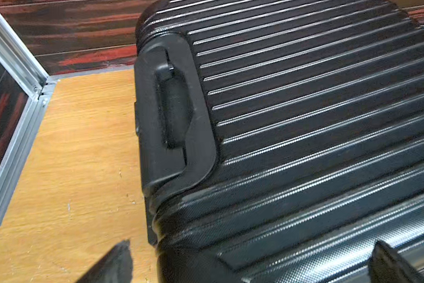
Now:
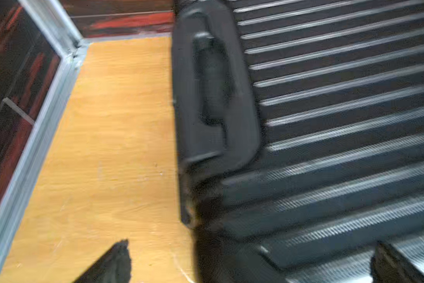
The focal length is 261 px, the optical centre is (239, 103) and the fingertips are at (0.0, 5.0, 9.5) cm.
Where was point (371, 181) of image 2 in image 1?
[310, 182]
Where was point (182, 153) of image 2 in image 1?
[146, 177]
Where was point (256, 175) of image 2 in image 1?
[213, 189]
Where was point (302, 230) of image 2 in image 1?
[253, 232]
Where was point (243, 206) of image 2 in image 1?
[202, 217]
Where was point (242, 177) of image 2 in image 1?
[201, 192]
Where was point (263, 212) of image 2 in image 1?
[220, 221]
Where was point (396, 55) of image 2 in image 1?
[333, 74]
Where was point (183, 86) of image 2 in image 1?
[146, 115]
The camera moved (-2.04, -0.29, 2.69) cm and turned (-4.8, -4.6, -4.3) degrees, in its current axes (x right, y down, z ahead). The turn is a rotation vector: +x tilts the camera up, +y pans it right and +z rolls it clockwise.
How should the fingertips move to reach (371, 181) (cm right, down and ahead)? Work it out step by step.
Match in image 1: (310, 182)
Lens distortion: small
Without the rotation = (310, 182) rotated by (4.8, 4.6, 4.3) degrees = (326, 166)
Disparity in x = 326 - 371 = -45 px
Pixels from centre = 326 - 239 = 87 px
Depth = (focal length * move right - pixels from centre * move ahead) / disparity = (261 * (-2.04) - 87 * 2.69) / (-45) = (-532.44 - 234.03) / (-45) = -766.47 / (-45) = 17.0 cm
Right of the camera ≈ 8.6 cm
Down from the camera ≈ 4.7 cm
Offset = (right, down, depth) - fingertips = (8.6, 4.7, 17.0) - (0.0, 5.0, 9.5) = (8.6, -0.3, 7.5) cm
Between the fingers? no
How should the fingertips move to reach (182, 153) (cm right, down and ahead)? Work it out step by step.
Match in image 1: (146, 177)
Lens distortion: small
Without the rotation = (146, 177) rotated by (4.8, 4.6, 4.3) degrees = (166, 146)
Disparity in x = 166 - 182 = -16 px
Pixels from centre = 166 - 239 = -73 px
Depth = (focal length * move right - pixels from centre * move ahead) / disparity = (261 * (-2.04) - (-73) * 2.69) / (-16) = (-532.44 - (-196.37)) / (-16) = -336.07 / (-16) = 21.0 cm
Right of the camera ≈ -4.6 cm
Down from the camera ≈ 3.8 cm
Offset = (right, down, depth) - fingertips = (-4.6, 3.8, 21.0) - (0.0, 5.0, 9.5) = (-4.6, -1.2, 11.5) cm
Between the fingers? no
